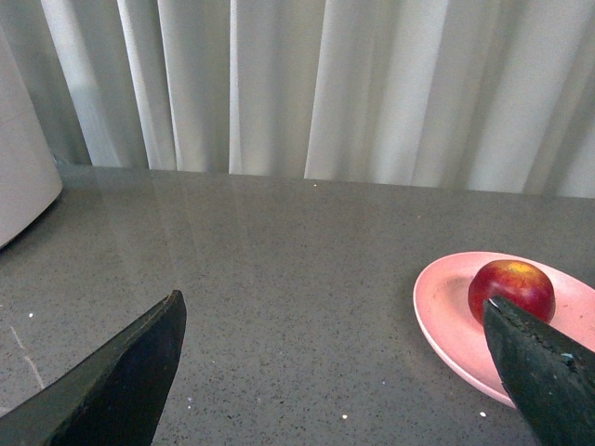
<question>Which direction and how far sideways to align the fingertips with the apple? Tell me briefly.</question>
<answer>Roughly 21.1 centimeters right for the apple.</answer>
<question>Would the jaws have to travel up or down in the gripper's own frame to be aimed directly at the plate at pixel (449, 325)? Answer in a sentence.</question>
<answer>It's down.</answer>
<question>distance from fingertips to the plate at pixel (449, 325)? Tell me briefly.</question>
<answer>About 35.6 centimeters from the plate.</answer>
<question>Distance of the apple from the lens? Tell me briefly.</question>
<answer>Approximately 36.8 centimeters.</answer>
